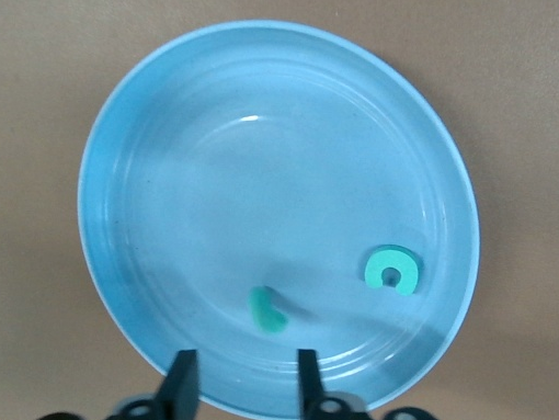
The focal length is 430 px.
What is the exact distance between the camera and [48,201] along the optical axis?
0.261 metres

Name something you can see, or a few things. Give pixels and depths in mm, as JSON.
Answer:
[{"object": "blue plate", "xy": [117, 274], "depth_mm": 237}]

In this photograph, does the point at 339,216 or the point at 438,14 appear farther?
the point at 339,216

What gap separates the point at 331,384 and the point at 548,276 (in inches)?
4.56

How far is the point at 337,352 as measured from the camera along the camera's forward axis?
0.730ft

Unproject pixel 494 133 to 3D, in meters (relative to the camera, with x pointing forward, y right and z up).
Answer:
(0.182, 0.092, 0.033)

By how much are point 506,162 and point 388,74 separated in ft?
0.221

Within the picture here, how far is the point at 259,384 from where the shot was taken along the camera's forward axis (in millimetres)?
233

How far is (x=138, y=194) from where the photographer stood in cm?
22.8

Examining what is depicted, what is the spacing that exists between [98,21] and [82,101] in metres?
0.044

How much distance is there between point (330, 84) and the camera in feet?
0.612

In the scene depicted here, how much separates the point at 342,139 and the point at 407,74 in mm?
39

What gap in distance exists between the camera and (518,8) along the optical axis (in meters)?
0.168

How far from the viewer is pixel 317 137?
0.653 ft

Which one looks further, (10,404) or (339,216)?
(10,404)

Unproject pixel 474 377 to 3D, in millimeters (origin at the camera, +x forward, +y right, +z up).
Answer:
(212, 98, -84)

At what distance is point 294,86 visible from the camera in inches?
7.59
